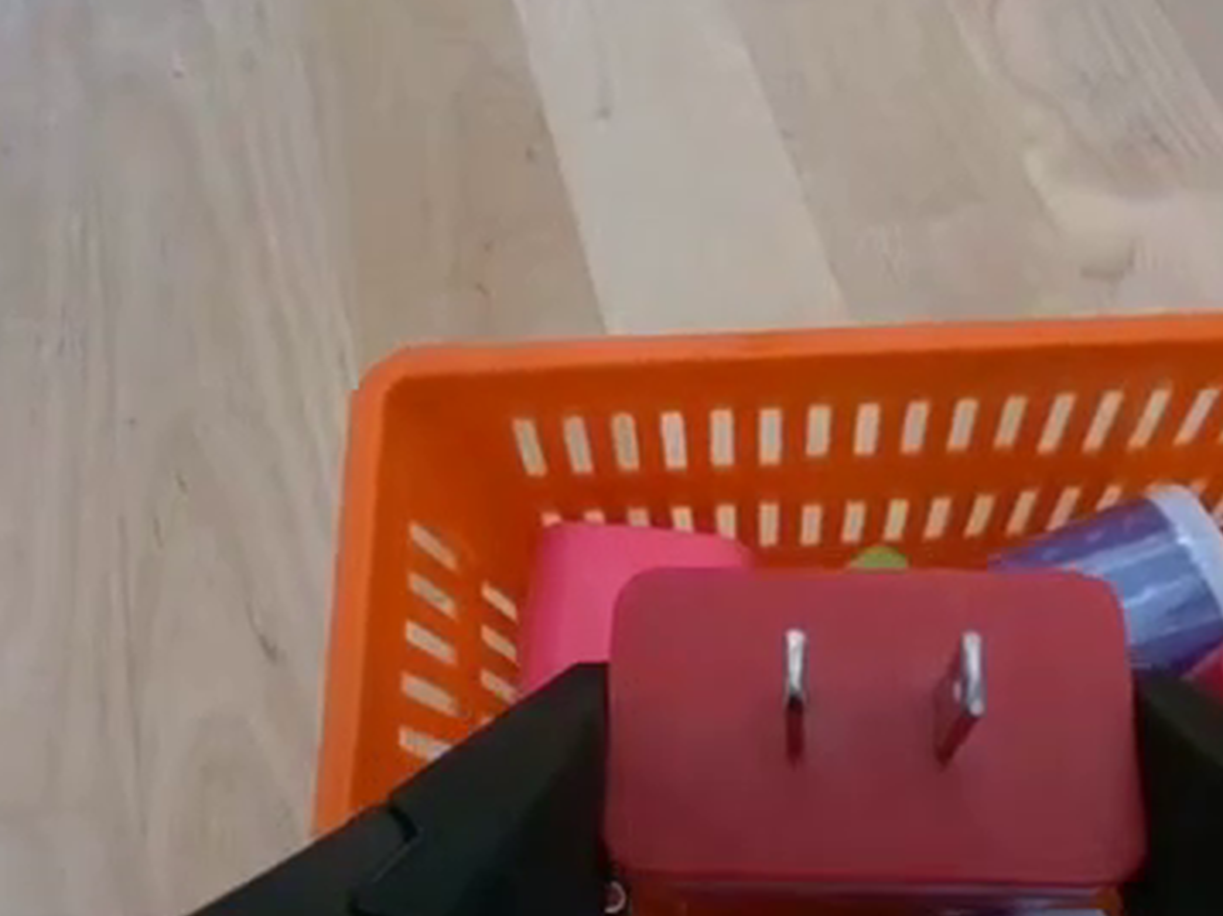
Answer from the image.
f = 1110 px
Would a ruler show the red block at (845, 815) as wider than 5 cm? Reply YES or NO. NO
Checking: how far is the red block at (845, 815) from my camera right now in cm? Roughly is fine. 9
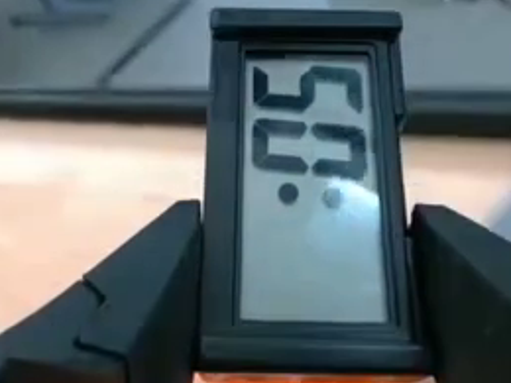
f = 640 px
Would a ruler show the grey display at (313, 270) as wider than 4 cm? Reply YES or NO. NO
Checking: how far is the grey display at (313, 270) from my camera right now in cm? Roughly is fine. 9
